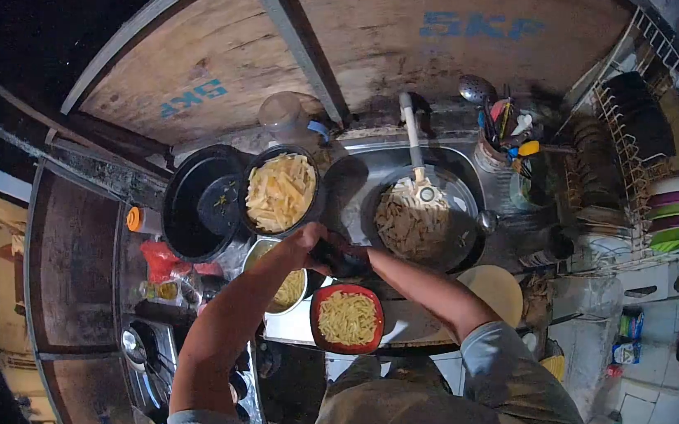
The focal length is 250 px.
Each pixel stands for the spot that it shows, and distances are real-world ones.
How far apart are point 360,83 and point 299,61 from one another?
191 millimetres

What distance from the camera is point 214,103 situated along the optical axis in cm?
62.8

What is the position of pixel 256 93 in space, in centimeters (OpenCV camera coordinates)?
(-22.6, -31.6, 60.1)

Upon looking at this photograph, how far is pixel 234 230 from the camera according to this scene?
0.945m

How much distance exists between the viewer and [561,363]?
0.568 meters

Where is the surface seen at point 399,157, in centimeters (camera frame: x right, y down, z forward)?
(18.9, -17.2, 77.0)

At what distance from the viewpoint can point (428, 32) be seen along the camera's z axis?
1.319 ft

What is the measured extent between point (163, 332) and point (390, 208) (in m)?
0.953

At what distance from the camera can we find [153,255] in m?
0.797

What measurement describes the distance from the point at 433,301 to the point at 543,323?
43.8cm

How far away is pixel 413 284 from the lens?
16.11 inches

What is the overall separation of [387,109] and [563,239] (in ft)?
2.119

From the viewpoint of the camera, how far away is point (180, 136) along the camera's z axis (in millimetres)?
783

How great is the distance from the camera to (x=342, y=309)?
59.1 centimetres

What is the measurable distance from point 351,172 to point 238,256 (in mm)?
535

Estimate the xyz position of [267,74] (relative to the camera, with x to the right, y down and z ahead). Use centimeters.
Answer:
(-18.2, -33.5, 53.8)

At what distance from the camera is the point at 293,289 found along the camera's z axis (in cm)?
64.3
